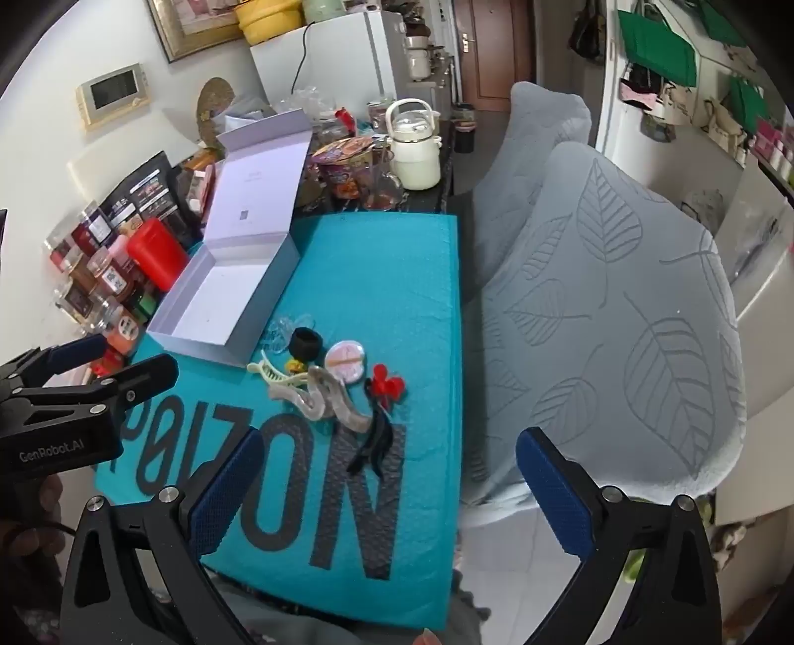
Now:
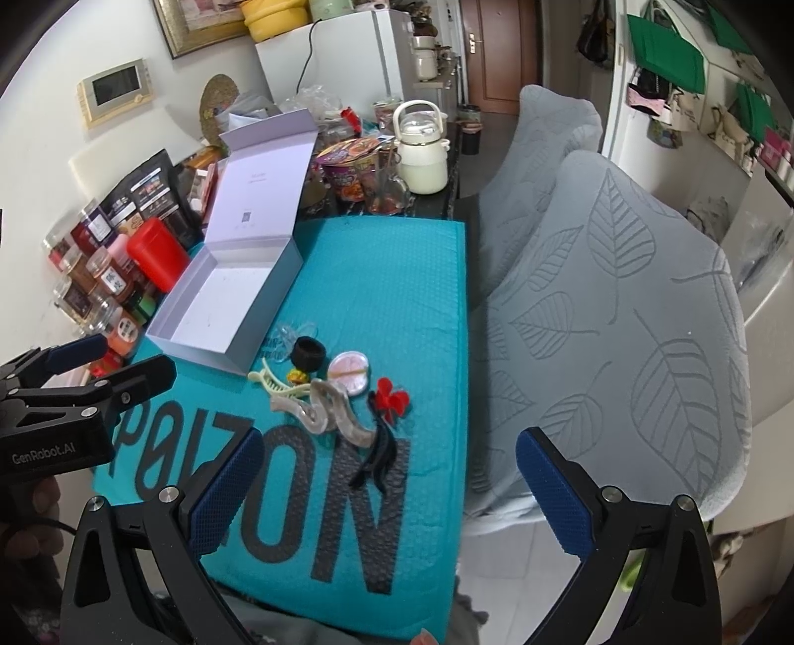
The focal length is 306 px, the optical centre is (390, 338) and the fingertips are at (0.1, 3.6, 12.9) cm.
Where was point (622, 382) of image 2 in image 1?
[614, 363]
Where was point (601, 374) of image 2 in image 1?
[593, 356]
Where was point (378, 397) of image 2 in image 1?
[374, 383]
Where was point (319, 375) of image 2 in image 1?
[316, 363]
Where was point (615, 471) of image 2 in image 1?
[610, 452]
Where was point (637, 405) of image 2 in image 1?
[629, 384]
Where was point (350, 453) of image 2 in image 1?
[348, 439]
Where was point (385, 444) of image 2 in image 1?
[382, 429]
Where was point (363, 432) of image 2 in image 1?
[359, 418]
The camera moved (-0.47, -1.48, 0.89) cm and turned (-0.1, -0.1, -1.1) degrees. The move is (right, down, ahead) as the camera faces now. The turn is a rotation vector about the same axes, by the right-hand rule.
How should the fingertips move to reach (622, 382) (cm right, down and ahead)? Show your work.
Same point in image 1: (614, 363)
Lens distortion: too large to triangulate
Depth ≈ 23.6 cm
Right of the camera ≈ 22.8 cm
Down from the camera ≈ 4.4 cm
Offset = (right, down, depth) - fingertips = (22.8, 4.4, 23.6) - (0.1, 3.6, 12.9) = (22.7, 0.8, 10.7) cm
Between the fingers? no
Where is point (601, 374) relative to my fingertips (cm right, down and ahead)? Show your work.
Same point in image 1: (593, 356)
Lens distortion: too large to triangulate
Depth ≈ 26.7 cm
Right of the camera ≈ 22.3 cm
Down from the camera ≈ 3.8 cm
Offset = (right, down, depth) - fingertips = (22.3, 3.8, 26.7) - (0.1, 3.6, 12.9) = (22.2, 0.2, 13.8) cm
Between the fingers? no
